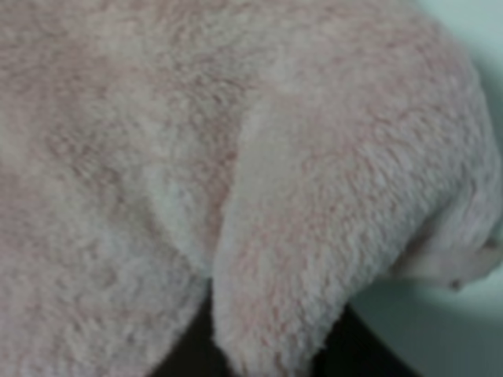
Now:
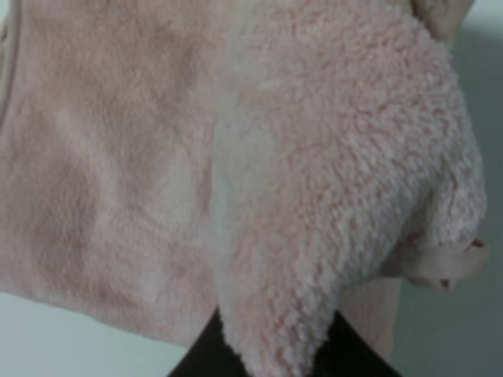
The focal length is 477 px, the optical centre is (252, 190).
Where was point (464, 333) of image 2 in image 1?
out of view
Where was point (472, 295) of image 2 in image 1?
out of view
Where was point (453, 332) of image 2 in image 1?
out of view
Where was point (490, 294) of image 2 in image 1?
out of view
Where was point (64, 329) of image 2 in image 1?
out of view
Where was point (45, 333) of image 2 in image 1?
out of view
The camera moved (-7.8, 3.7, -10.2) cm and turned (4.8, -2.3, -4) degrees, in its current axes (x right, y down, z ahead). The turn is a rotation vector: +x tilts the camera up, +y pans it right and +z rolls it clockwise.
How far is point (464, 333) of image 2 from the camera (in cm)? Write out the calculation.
Same point in image 1: out of view, so can't triangulate
Depth ≈ 22.1 cm
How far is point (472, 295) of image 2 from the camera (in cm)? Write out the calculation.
Same point in image 1: out of view, so can't triangulate
Depth ≈ 21.9 cm
